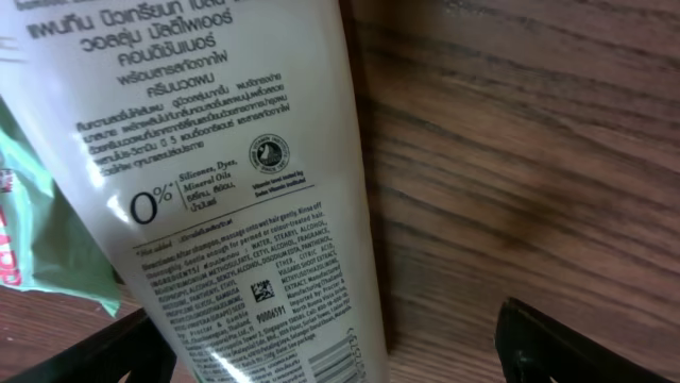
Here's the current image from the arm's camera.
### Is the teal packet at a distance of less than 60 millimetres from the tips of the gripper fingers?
no

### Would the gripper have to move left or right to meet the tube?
left

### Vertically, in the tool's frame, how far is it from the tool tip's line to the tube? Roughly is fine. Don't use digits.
up: fifty-nine millimetres

